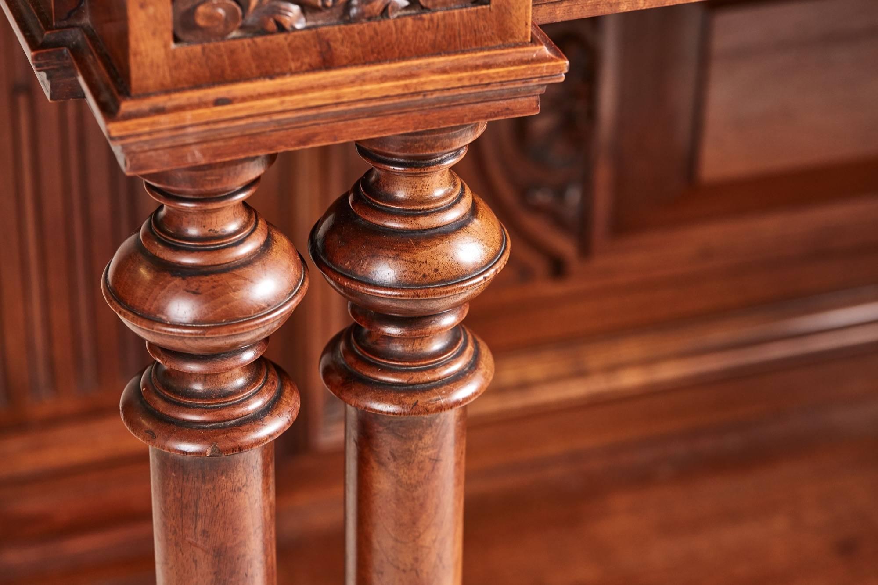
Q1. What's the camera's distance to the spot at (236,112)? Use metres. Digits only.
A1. 0.622

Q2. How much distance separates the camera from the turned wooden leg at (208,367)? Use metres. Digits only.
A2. 0.687

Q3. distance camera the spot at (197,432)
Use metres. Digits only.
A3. 0.696

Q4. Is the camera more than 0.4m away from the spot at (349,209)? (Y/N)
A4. Y

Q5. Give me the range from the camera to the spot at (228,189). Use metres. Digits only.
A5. 0.656

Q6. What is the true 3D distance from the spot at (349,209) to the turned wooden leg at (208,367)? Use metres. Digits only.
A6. 0.084

